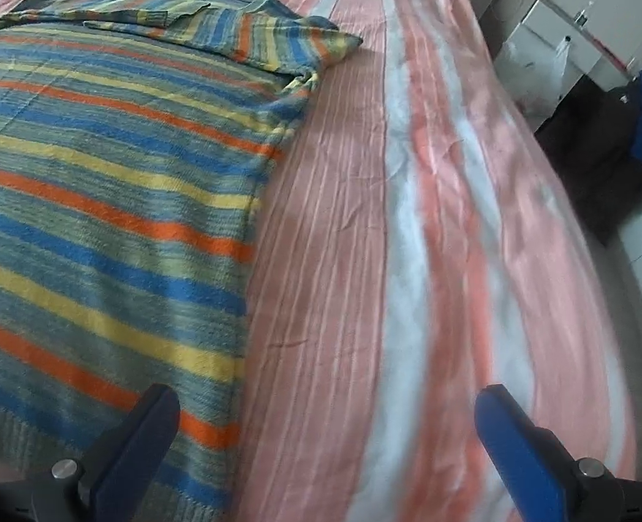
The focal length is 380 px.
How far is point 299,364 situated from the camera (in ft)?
0.559

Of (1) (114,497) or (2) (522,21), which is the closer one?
(1) (114,497)

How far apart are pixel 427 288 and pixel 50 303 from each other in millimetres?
204

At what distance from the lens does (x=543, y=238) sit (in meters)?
0.291

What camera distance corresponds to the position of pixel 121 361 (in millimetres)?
140

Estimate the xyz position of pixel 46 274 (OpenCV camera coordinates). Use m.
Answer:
(-0.129, 0.005, 0.142)

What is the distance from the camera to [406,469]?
160mm

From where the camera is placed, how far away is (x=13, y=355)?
0.121m

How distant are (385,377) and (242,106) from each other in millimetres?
205

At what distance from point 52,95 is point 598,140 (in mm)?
1934

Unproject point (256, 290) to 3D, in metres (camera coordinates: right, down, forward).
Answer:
(-0.032, 0.015, 0.182)

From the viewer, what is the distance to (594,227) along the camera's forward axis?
5.356 ft

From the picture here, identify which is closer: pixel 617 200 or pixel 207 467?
pixel 207 467

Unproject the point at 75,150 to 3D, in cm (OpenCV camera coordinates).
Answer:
(-14.3, -6.6, 17.8)

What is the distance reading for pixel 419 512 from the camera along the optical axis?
0.155 m

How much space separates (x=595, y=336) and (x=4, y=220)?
41.3 centimetres

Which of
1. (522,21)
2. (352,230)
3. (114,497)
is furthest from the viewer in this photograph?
(522,21)

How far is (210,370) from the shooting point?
148 mm

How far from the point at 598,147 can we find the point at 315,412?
1.876 metres

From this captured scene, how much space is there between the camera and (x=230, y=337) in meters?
0.158

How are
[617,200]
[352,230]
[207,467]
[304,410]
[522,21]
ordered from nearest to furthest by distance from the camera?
1. [207,467]
2. [304,410]
3. [352,230]
4. [522,21]
5. [617,200]

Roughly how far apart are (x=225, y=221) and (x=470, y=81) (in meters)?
0.451

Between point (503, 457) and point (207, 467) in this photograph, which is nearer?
point (503, 457)
